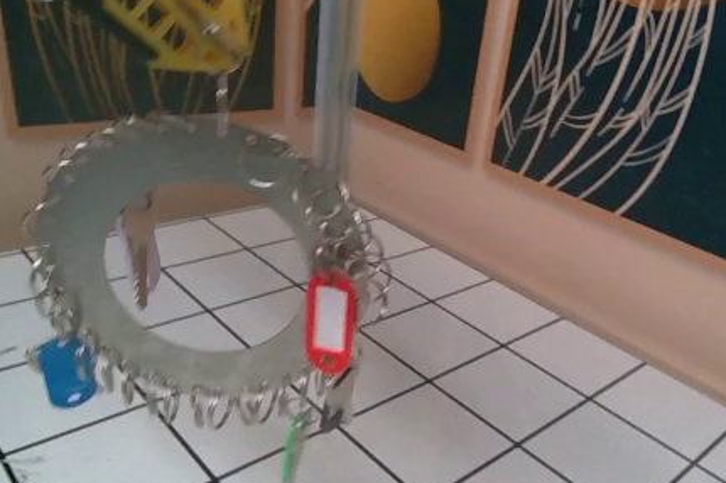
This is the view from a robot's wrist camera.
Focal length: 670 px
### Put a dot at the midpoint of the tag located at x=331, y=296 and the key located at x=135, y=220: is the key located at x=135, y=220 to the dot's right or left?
left

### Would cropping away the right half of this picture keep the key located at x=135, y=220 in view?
yes

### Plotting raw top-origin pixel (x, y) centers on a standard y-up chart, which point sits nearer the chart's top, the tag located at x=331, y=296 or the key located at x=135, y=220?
the tag

